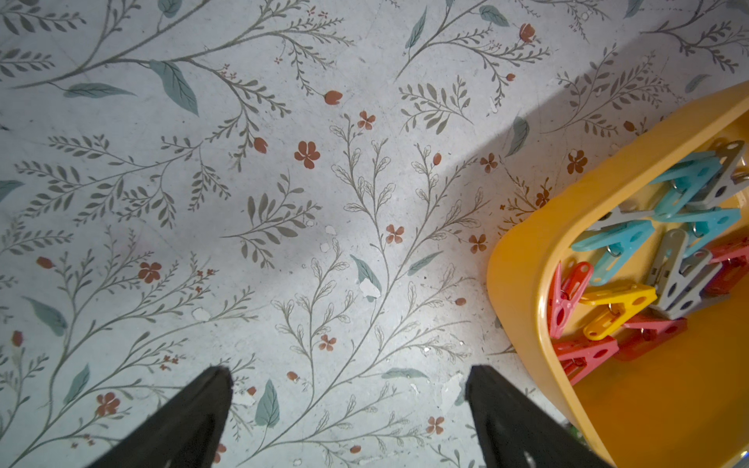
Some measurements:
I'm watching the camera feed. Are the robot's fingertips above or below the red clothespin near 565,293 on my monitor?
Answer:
below
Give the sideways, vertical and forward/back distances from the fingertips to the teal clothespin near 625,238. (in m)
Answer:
right by 0.19, up by 0.00, forward by 0.10
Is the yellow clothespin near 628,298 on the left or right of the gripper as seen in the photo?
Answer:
right
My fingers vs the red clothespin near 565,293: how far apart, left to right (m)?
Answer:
right by 0.15
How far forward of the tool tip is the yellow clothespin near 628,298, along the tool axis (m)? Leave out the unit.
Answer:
0.08
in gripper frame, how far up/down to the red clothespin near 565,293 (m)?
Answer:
down by 0.03
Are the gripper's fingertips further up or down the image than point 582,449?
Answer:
up
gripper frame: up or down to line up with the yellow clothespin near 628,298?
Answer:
down
